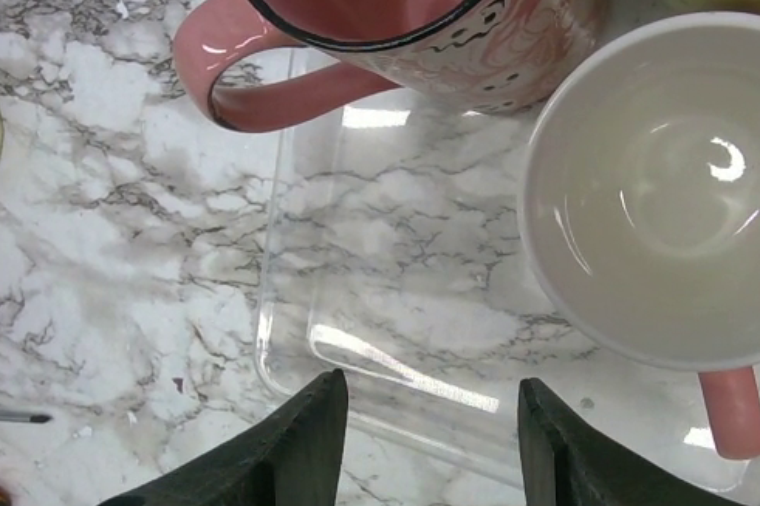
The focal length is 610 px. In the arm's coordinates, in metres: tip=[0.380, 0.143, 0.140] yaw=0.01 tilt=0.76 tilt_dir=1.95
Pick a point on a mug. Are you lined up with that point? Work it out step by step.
Mug: pixel (474, 20)
Spot straight below the gripper: (535, 308)
Error right in the picture ≈ 0.011 m (as if seen from straight overhead; perspective puts the point's pixel left of the landing spot)
Error up in the picture ≈ 0.086 m
Picture right, in the arm's axes = (cos(yaw), sin(yaw)) = (cos(0.01), sin(0.01)) = (1.000, 0.010)
Picture up, in the arm's axes = (-sin(yaw), cos(yaw)) = (-0.010, 1.000)
Move = error right · picture right + error up · picture up = 0.011 · (1.000, 0.010) + 0.086 · (-0.010, 1.000) = (0.010, 0.086) m
Goal = tip + move = (0.380, 0.143) + (0.010, 0.086) = (0.390, 0.229) m
Length of the move = √(0.010² + 0.086²) = 0.087 m
Lined up (within 0.02 m)? 0.087 ≥ 0.02, so no
